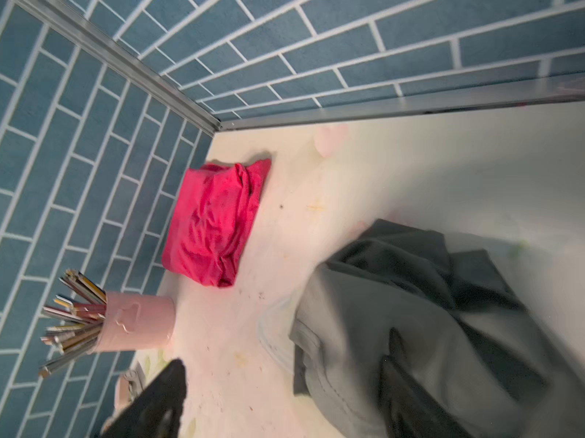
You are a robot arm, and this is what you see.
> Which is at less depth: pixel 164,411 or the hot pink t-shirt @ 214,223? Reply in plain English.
pixel 164,411
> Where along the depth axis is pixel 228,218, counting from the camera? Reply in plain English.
It's roughly 383 mm from the lens.
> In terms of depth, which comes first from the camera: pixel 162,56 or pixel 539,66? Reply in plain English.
Should be pixel 539,66.
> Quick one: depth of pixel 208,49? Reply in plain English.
It's roughly 364 mm from the lens.
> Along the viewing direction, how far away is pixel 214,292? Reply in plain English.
Its depth is about 396 mm.
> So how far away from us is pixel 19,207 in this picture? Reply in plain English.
The camera is 374 mm from pixel 19,207.
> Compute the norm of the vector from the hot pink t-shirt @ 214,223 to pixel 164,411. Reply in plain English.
Roughly 337 mm.
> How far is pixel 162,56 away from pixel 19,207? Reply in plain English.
The distance is about 329 mm.
